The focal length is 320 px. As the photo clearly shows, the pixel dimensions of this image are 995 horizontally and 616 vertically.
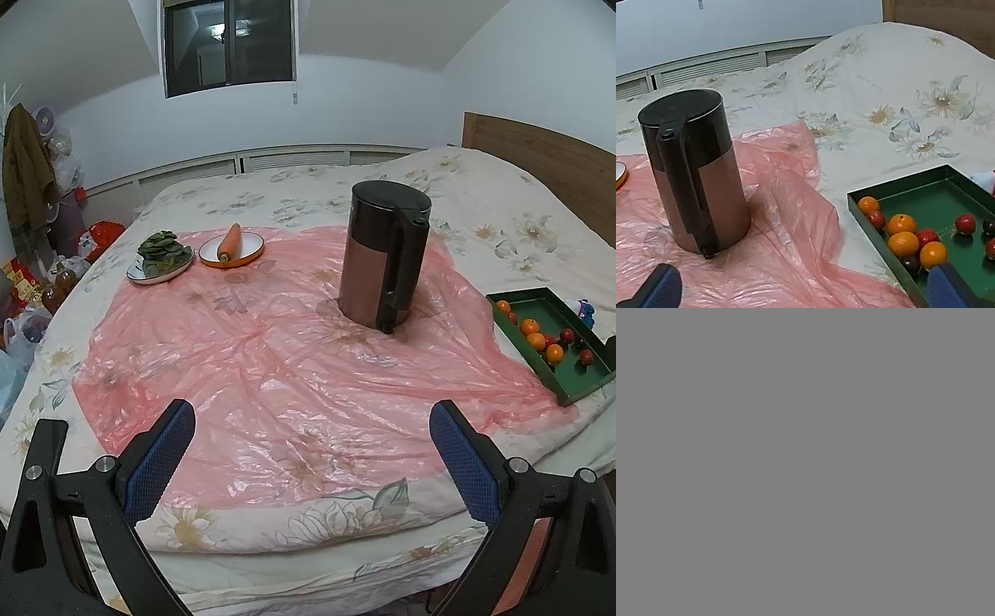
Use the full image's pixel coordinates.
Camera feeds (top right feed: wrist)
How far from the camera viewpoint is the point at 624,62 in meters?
1.885

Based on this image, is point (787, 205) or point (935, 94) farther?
point (935, 94)

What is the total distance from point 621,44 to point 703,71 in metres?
0.635

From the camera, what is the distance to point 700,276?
412mm

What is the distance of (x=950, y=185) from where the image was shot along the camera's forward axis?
57.4cm

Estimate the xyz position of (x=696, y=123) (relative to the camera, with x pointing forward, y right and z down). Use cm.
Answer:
(39.8, -14.2, -4.1)

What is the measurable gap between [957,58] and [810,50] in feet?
2.593

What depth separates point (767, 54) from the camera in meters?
2.242

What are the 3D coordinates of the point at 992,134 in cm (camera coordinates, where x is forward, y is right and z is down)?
(68.2, 45.8, -5.4)

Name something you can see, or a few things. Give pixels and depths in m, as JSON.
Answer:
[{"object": "black handle", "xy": [680, 173], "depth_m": 0.362}]

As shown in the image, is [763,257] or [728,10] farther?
[728,10]

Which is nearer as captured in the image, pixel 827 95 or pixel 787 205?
pixel 787 205

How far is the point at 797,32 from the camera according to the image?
7.354ft

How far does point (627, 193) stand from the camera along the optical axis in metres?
0.644

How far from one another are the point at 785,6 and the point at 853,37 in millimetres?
1063

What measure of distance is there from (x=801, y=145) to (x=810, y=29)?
1753mm

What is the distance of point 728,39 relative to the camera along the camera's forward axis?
2.099 m

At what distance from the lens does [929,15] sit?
4.953 ft
